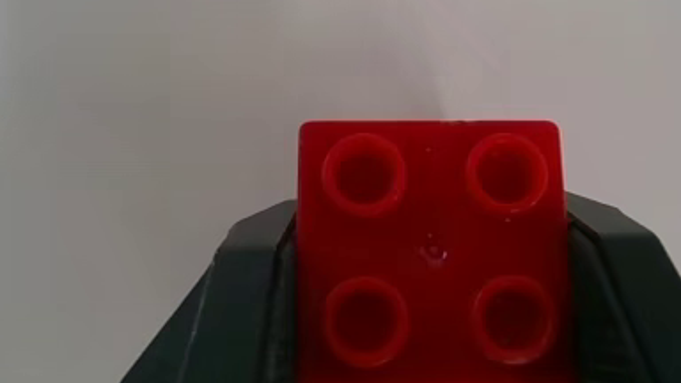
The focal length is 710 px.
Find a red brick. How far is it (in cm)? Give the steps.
Position in the image: (431, 254)
Edge pixels: (297, 258), (566, 255)
Apparent size = √((566 − 297)² + (258 − 255)²) = 269 px
Real size ≈ 3.0 cm
Distance from the camera = focal length × real size / apparent size = 710 × 3.0 / 269 = 7.9 cm
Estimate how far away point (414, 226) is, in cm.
8.0
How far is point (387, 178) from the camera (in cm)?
8.1
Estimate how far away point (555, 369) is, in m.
0.077
